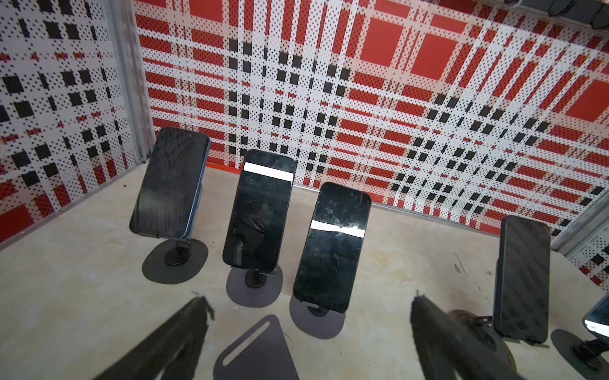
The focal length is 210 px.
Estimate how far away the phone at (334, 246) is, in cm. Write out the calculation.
Real size ~ 7.0 cm
Edges: (306, 240), (359, 253)
Apparent size = sqrt((359 - 306)**2 + (253 - 240)**2) = 55 px
Distance = focal length * real size / apparent size = 210 * 7.0 / 55 = 26.7 cm
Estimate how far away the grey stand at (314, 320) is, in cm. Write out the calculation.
Real size ~ 7.7 cm
Edges: (289, 311), (341, 330)
Apparent size = sqrt((341 - 289)**2 + (330 - 311)**2) = 55 px
Distance = focal length * real size / apparent size = 210 * 7.7 / 55 = 29.4 cm
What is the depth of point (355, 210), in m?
0.285
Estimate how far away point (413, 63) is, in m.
0.460
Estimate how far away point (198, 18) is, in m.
0.444
